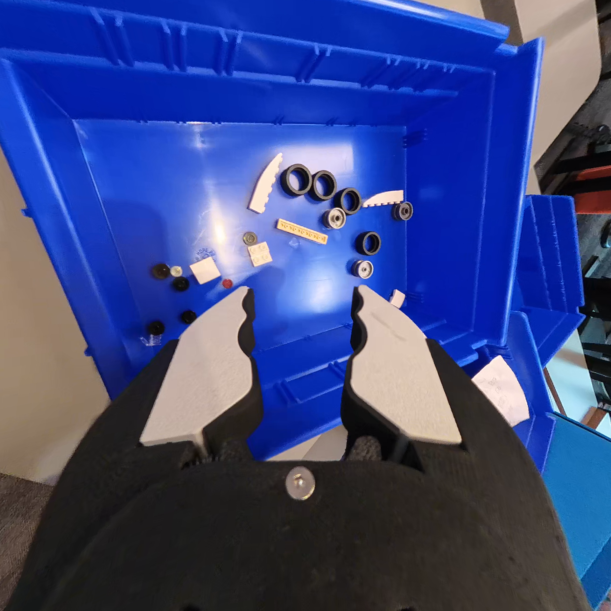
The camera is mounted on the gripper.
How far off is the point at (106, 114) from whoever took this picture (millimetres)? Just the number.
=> 152
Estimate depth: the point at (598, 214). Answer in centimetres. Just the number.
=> 216.4
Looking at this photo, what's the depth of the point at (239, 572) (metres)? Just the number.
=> 0.040
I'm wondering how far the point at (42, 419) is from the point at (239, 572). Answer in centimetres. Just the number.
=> 23.1
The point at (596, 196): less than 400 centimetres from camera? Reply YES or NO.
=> YES
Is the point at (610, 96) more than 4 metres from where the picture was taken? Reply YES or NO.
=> NO
